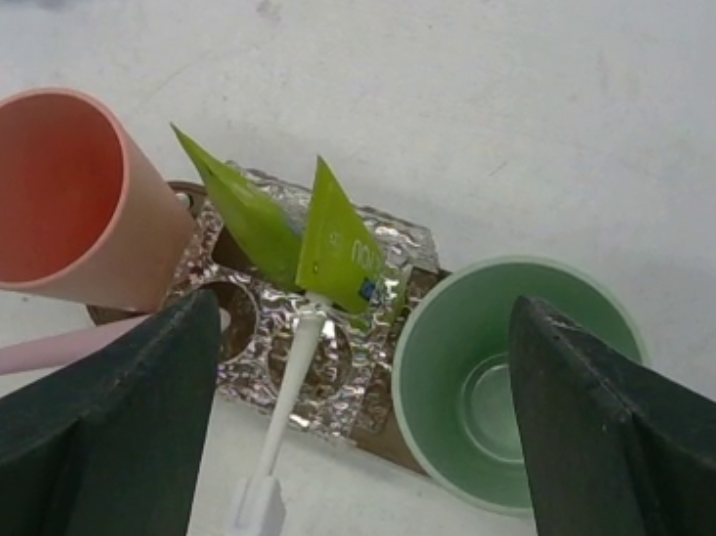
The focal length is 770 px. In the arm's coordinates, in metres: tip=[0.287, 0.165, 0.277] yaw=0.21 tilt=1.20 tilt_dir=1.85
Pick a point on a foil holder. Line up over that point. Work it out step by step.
Foil holder: at (347, 394)
Where the gripper would land: (438, 400)
Gap right in the picture ≈ -0.036 m
Gap up in the picture ≈ 0.002 m
Picture right, in the arm's axes = (cos(yaw), sin(yaw)) = (cos(0.21), sin(0.21)) = (0.978, 0.208)
Picture up, in the arm's axes = (-sin(yaw), cos(yaw)) = (-0.208, 0.978)
Move = gap right × picture right + gap up × picture up = -0.036 × (0.978, 0.208) + 0.002 × (-0.208, 0.978) = (-0.036, -0.006) m
Goal = tip + move = (0.287, 0.165) + (-0.036, -0.006) = (0.251, 0.159) m
Distance to move = √((-0.036)² + (-0.006)²) = 0.036 m
Already lined up (within 0.02 m)? 0.036 ≥ 0.02, so no
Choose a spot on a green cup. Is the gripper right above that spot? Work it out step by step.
Green cup: at (443, 325)
Where the gripper would land: (438, 400)
Gap right in the picture ≈ 0.004 m
Gap up in the picture ≈ 0.026 m
Picture right, in the arm's axes = (cos(yaw), sin(yaw)) = (cos(0.21), sin(0.21)) = (0.978, 0.208)
Picture up, in the arm's axes = (-sin(yaw), cos(yaw)) = (-0.208, 0.978)
Move = gap right × picture right + gap up × picture up = 0.004 × (0.978, 0.208) + 0.026 × (-0.208, 0.978) = (-0.001, 0.026) m
Goal = tip + move = (0.287, 0.165) + (-0.001, 0.026) = (0.286, 0.191) m
Distance to move = √((-0.001)² + 0.026²) = 0.026 m
Lined up (within 0.02 m)? 0.026 ≥ 0.02, so no
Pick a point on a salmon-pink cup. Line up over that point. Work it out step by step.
Salmon-pink cup: at (55, 208)
Where the gripper would land: (438, 400)
Gap right in the picture ≈ -0.190 m
Gap up in the picture ≈ 0.096 m
Picture right, in the arm's axes = (cos(yaw), sin(yaw)) = (cos(0.21), sin(0.21)) = (0.978, 0.208)
Picture up, in the arm's axes = (-sin(yaw), cos(yaw)) = (-0.208, 0.978)
Move = gap right × picture right + gap up × picture up = -0.190 × (0.978, 0.208) + 0.096 × (-0.208, 0.978) = (-0.206, 0.054) m
Goal = tip + move = (0.287, 0.165) + (-0.206, 0.054) = (0.081, 0.219) m
Distance to move = √((-0.206)² + 0.054²) = 0.213 m
Already lined up (within 0.02 m)? 0.213 ≥ 0.02, so no
